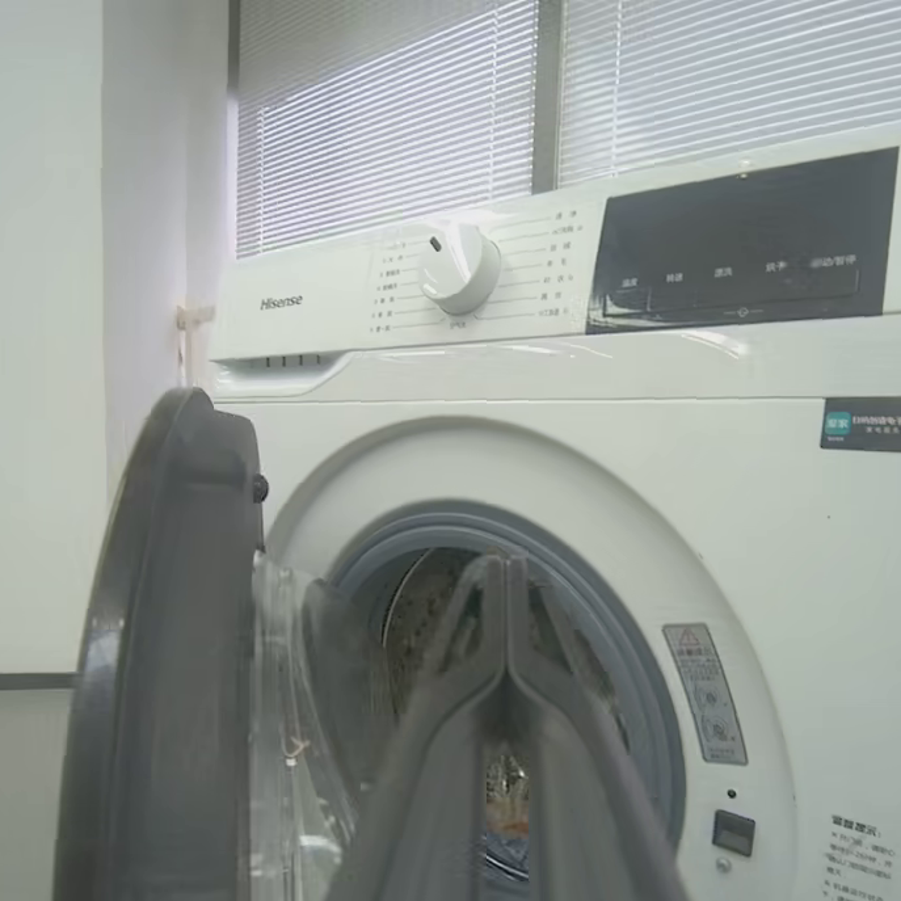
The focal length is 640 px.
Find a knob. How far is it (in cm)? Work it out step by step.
Position in the image: (460, 253)
Endpoints: (459, 223), (459, 315)
Size in pixels = 315 - 223 = 92 px
Real size ≈ 5.6 cm
Depth = focal length × real size / size in pixels = 640 × 5.6 / 92 = 39.0 cm
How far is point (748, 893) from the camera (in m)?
0.327
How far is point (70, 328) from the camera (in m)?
1.452
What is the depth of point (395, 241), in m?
0.429
